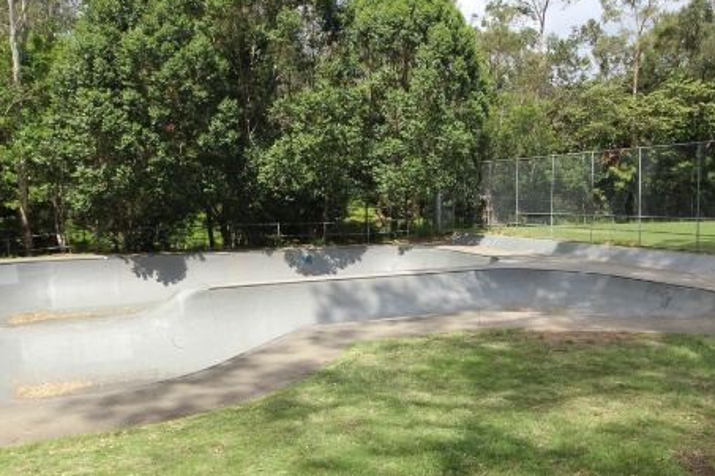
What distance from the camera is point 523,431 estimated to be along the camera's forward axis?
4.95 meters

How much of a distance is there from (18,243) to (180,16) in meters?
10.1

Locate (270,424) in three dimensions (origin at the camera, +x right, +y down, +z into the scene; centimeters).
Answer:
(-77, 166, 530)

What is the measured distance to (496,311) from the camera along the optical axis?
12.5 m

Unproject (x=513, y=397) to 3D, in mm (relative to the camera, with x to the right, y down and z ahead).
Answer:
(1525, 1572, 5908)

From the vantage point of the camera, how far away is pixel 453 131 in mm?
21627

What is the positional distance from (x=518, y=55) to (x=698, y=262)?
34.4m

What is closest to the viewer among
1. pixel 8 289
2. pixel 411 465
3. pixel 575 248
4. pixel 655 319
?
pixel 411 465

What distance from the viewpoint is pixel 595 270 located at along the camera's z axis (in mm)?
15177

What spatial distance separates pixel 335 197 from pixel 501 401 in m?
17.8

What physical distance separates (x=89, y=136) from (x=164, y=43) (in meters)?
3.51

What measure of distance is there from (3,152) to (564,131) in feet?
99.3

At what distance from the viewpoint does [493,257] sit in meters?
17.0

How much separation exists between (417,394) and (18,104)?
19.8 m

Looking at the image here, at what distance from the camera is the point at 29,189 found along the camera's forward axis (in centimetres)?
2110

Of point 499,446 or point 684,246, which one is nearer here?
point 499,446

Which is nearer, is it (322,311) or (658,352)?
(658,352)

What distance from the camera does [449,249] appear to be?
68.0ft

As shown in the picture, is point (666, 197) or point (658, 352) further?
point (666, 197)

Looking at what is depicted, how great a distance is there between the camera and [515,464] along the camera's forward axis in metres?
4.28

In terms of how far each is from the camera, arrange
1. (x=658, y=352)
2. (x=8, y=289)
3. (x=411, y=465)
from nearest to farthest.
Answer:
1. (x=411, y=465)
2. (x=658, y=352)
3. (x=8, y=289)

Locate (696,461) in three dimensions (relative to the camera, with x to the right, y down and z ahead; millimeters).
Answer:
(2397, 1584, 4276)

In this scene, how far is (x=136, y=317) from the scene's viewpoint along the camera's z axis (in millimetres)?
13036
